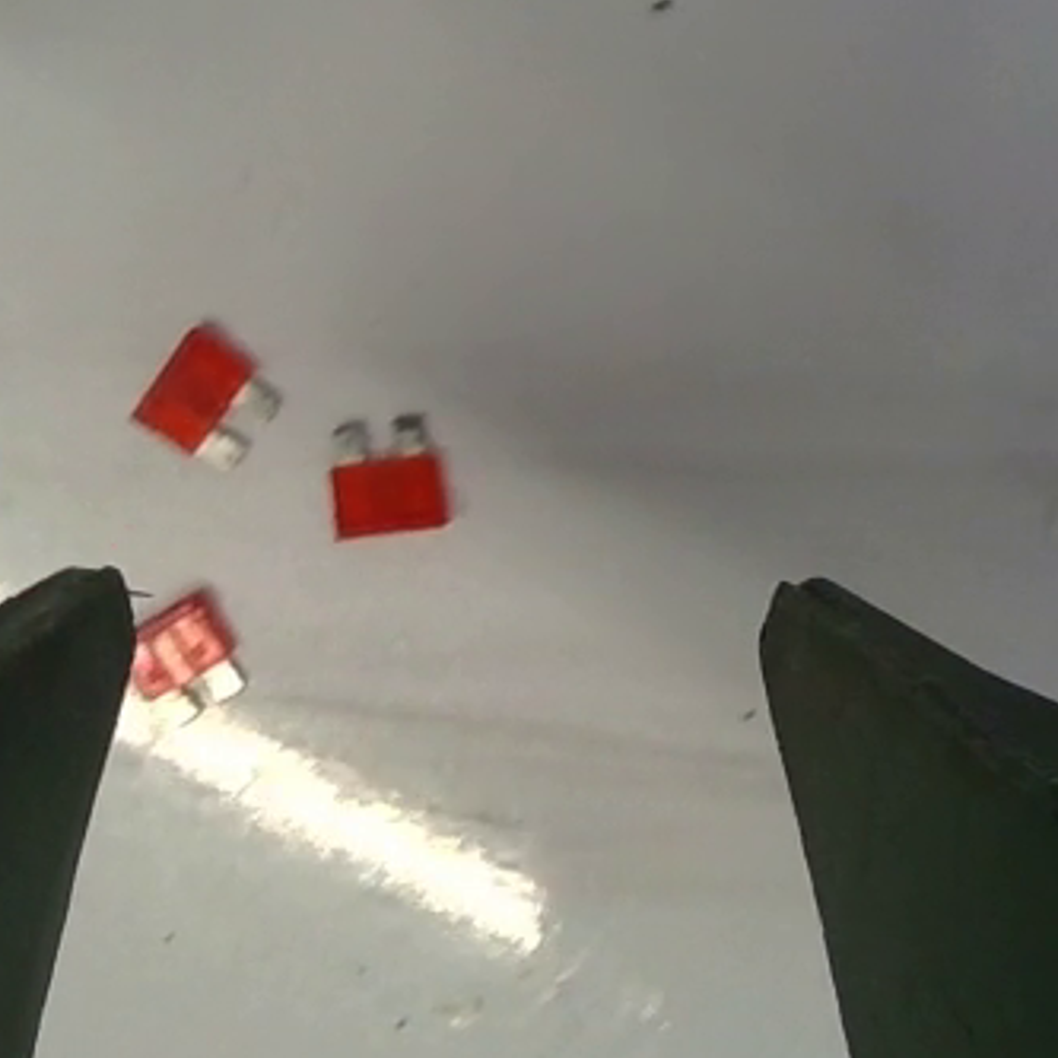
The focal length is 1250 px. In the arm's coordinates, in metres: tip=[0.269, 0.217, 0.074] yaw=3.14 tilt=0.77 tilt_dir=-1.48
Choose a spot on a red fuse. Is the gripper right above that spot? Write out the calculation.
Red fuse: at (386, 490)
Going straight down, the gripper lands at: (469, 518)
Error right in the image ≈ -0.014 m
Error up in the image ≈ 0.005 m
Image right, in the arm's axes = (cos(yaw), sin(yaw)) = (cos(3.14), sin(3.14)) = (-1.000, 0.002)
Image up, in the arm's axes = (-sin(yaw), cos(yaw)) = (-0.002, -1.000)
Move = error right × image right + error up × image up = -0.014 × (-1.000, 0.002) + 0.005 × (-0.002, -1.000) = (0.014, -0.005) m
Target = tip + move = (0.269, 0.217) + (0.014, -0.005) = (0.283, 0.212) m
Length of the move = √(0.014² + (-0.005)²) = 0.015 m
Lined up (within 0.02 m)? 0.015 < 0.02, so yes
